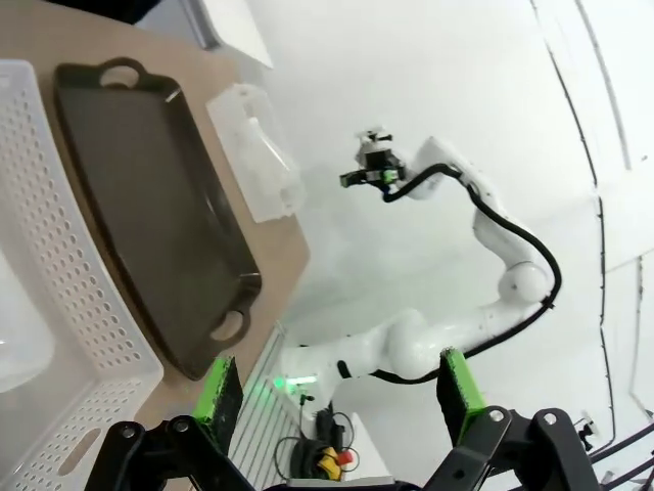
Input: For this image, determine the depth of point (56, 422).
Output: approximately 23.8 cm
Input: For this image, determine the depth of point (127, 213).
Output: approximately 41.6 cm
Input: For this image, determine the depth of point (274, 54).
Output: approximately 116.6 cm
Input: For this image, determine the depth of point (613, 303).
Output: approximately 127.0 cm
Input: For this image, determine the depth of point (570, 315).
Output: approximately 132.1 cm
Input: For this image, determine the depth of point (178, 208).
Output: approximately 52.3 cm
